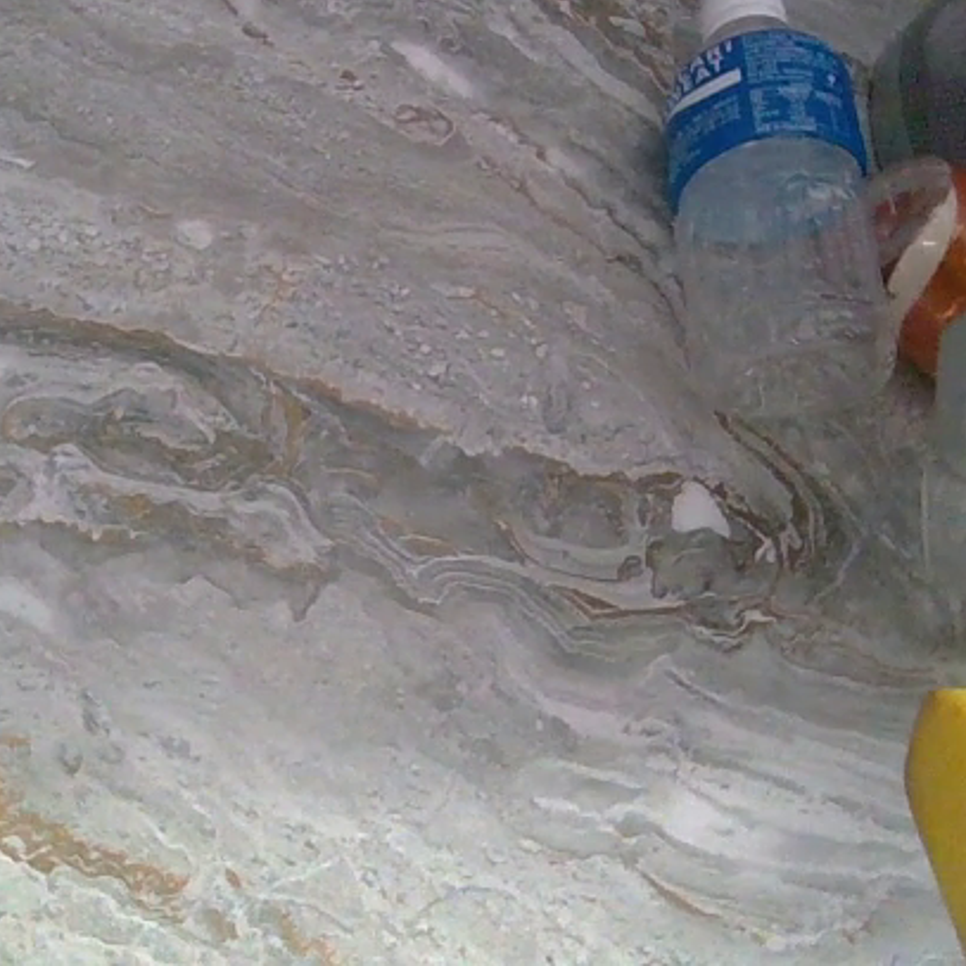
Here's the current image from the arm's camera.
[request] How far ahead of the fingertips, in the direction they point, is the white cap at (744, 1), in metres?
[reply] approx. 0.298 m
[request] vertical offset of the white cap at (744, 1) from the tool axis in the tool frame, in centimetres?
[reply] up 5.7 cm
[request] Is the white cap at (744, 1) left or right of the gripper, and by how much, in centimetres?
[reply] right 11.1 cm
